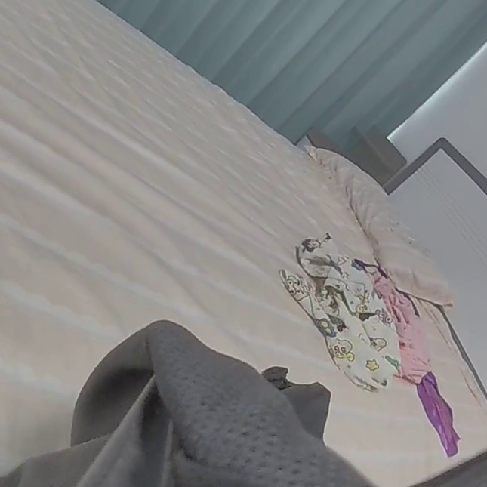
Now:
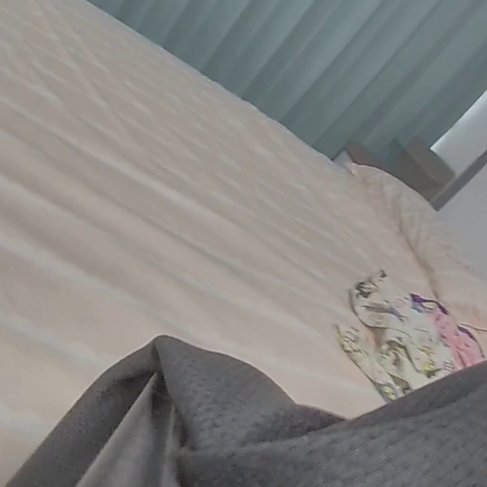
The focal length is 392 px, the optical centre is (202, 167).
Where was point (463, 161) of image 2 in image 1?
[415, 150]
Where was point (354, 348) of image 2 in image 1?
[297, 289]
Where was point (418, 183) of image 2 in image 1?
[372, 167]
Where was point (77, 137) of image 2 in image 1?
[70, 103]
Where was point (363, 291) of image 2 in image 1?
[308, 246]
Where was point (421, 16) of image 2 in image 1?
[383, 15]
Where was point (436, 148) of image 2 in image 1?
[391, 137]
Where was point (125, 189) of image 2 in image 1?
[110, 147]
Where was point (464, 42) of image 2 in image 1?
[423, 41]
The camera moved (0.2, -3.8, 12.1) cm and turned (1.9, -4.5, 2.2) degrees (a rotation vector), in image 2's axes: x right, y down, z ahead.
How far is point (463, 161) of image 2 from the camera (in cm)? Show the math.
Match in image 1: (415, 150)
Lens distortion: too large to triangulate
Estimated depth ≈ 154.8 cm
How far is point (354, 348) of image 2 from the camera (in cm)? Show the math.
Match in image 1: (297, 289)
Lens distortion: too large to triangulate
Estimated depth ≈ 55.0 cm
